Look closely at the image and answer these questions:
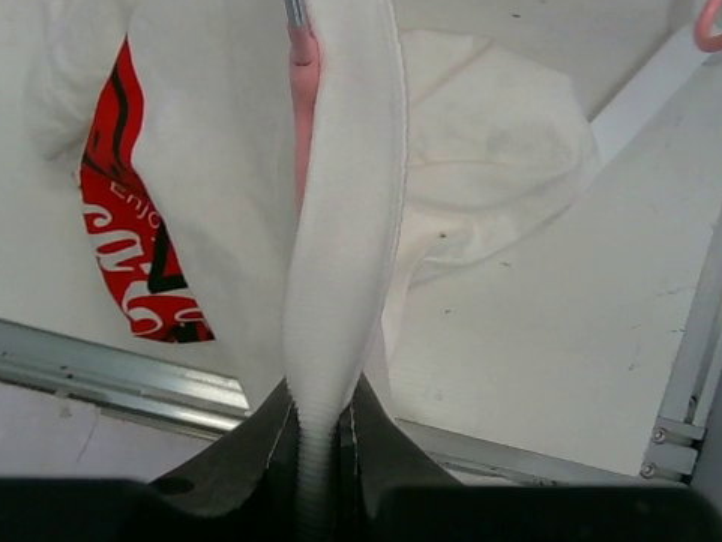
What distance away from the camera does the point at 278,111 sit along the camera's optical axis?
0.203 metres

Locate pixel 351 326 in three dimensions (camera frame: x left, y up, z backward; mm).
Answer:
(2, -11, -117)

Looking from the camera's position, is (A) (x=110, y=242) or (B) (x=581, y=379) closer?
(A) (x=110, y=242)

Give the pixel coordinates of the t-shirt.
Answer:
(338,170)

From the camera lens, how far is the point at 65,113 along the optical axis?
365mm

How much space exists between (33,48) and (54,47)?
65 millimetres

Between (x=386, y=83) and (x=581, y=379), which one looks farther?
(x=581, y=379)

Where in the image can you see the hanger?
(303, 81)

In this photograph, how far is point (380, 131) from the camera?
0.410 ft

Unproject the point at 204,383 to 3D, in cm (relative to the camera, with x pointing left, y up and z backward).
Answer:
(11.2, -8.1, -41.5)

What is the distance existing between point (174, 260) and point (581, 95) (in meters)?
0.308

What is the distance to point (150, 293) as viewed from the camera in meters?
0.315

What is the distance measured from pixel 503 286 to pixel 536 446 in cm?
12.6

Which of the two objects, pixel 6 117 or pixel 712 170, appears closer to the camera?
pixel 6 117

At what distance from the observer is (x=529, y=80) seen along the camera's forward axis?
1.401 feet

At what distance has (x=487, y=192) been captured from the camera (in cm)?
42.7

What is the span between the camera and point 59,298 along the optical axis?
1.320ft

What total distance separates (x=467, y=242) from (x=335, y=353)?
12.79 inches

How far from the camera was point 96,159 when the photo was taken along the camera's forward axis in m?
0.285
